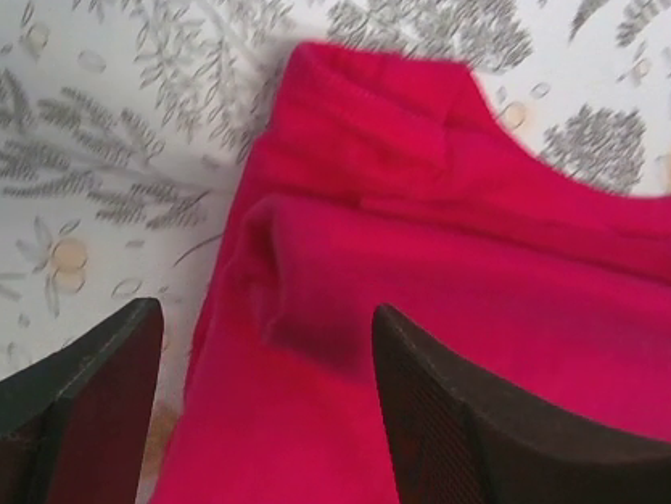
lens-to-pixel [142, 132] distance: 0.192 m
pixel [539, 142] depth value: 0.244 m
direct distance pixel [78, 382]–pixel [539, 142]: 0.200 m
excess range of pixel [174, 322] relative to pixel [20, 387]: 0.125 m
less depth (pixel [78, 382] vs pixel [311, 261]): Pixel [78, 382]
